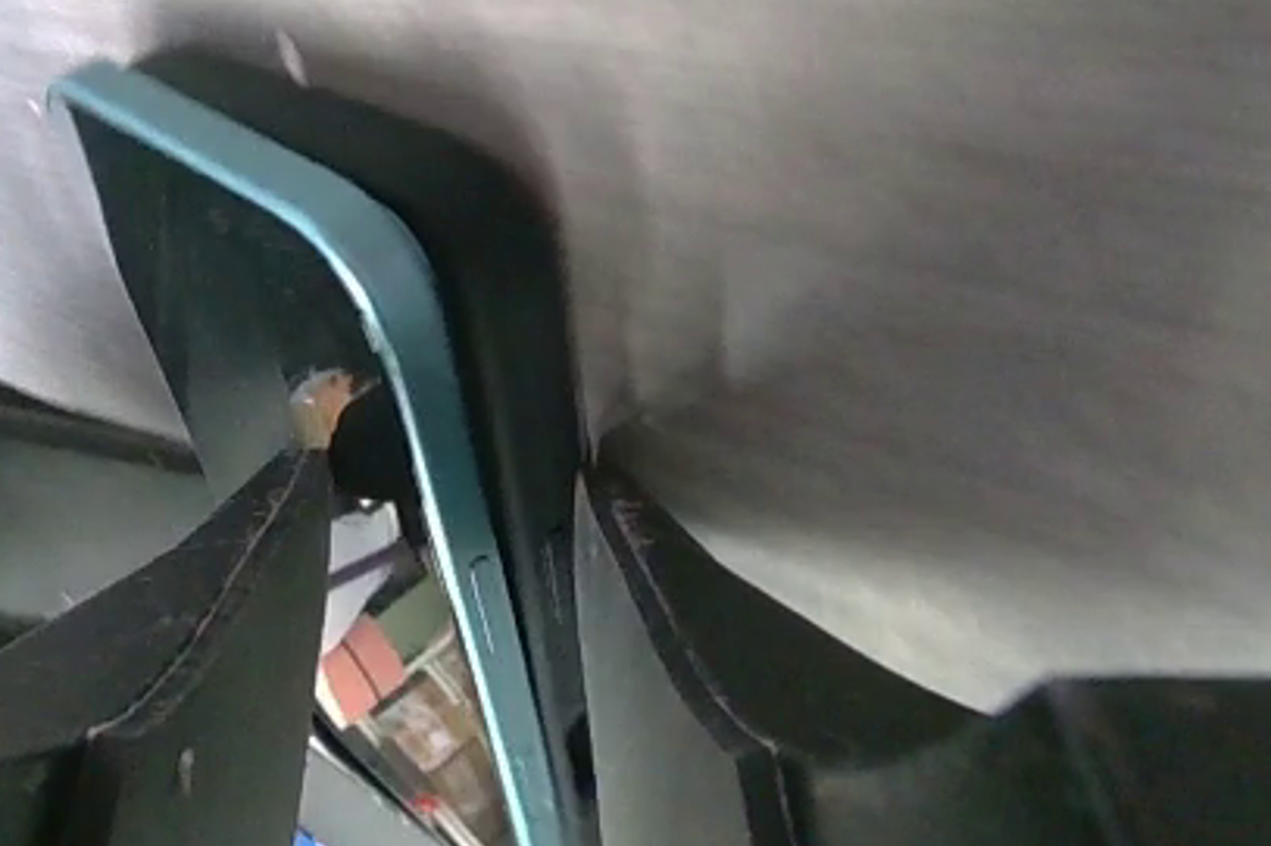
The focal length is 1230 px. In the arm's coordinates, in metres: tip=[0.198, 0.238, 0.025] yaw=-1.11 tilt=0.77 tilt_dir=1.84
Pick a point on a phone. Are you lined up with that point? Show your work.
Phone: at (282, 210)
Going straight down, the gripper lands at: (447, 495)
Error right in the image ≈ -0.016 m
Error up in the image ≈ 0.038 m
Image right, in the arm's axes = (cos(yaw), sin(yaw)) = (cos(-1.11), sin(-1.11)) = (0.445, -0.896)
Image up, in the arm's axes = (-sin(yaw), cos(yaw)) = (0.896, 0.445)
Move = error right × image right + error up × image up = -0.016 × (0.445, -0.896) + 0.038 × (0.896, 0.445) = (0.027, 0.031) m
Target = tip + move = (0.198, 0.238) + (0.027, 0.031) = (0.225, 0.269) m
Distance to move = √(0.027² + 0.031²) = 0.041 m
Lined up (within 0.02 m)? 0.041 ≥ 0.02, so no
